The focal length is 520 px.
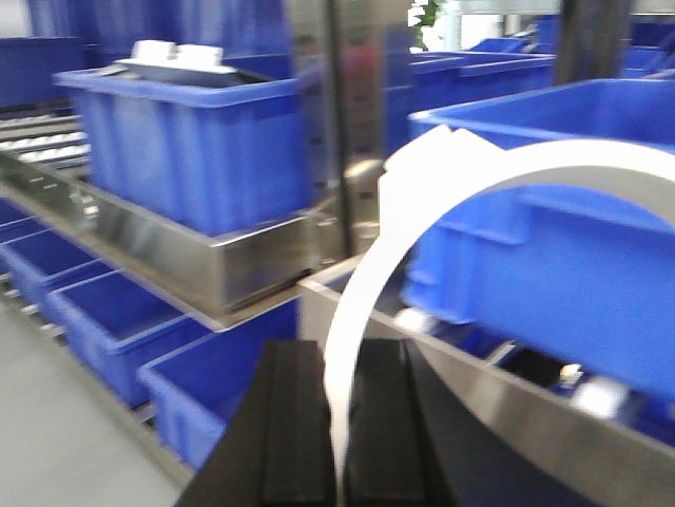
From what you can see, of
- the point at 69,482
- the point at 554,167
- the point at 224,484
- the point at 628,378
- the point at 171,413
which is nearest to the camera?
the point at 224,484

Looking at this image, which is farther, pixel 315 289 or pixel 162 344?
pixel 162 344

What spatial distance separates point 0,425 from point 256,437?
189.9cm

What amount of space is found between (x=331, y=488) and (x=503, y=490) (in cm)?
2.4

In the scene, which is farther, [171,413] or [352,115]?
[171,413]

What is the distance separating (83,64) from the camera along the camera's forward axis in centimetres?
152.2

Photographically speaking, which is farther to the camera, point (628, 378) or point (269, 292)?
point (269, 292)

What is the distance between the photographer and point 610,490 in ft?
1.118

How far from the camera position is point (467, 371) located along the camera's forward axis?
39.2cm

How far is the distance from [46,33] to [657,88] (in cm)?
170.6

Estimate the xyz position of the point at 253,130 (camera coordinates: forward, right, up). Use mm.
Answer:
(553, -89, 112)

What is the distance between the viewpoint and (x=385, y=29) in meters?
0.520

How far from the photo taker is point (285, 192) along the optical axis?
23.56 inches

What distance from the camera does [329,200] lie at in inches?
22.75

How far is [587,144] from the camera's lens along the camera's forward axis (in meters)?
0.147

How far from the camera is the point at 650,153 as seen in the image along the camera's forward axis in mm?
140

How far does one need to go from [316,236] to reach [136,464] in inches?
45.08

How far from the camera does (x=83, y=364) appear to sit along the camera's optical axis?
49.08 inches

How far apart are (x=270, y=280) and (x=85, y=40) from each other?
4.432 ft

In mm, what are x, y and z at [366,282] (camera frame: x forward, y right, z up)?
(115, 6, -10)

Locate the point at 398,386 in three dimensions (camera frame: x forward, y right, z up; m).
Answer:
(0.098, 0.011, -0.028)

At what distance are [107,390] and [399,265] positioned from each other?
33.74 inches

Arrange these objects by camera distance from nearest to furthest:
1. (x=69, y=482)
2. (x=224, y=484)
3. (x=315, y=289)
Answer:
(x=224, y=484)
(x=315, y=289)
(x=69, y=482)
